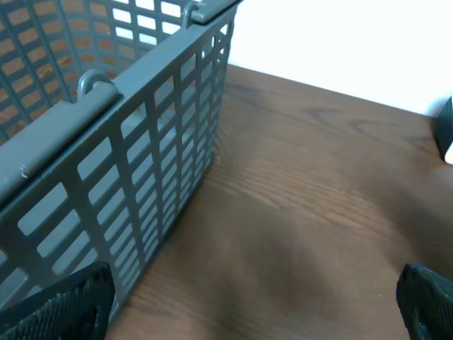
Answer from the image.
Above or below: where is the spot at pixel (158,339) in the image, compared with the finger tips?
Below
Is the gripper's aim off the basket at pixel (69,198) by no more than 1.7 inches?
No
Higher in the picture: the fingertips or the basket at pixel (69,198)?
The basket at pixel (69,198)
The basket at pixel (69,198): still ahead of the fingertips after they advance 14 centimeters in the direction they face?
No
